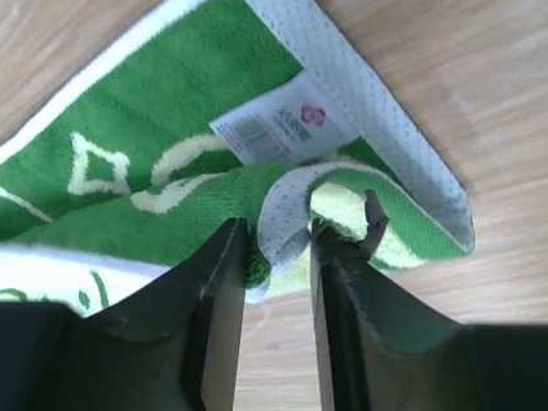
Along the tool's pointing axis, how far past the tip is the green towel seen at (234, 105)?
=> 5.1 cm
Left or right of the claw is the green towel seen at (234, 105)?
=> Left
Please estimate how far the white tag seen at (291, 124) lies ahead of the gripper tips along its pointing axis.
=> 4.4 cm
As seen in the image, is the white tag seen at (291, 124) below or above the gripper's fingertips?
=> Above
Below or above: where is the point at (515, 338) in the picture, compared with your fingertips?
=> Below
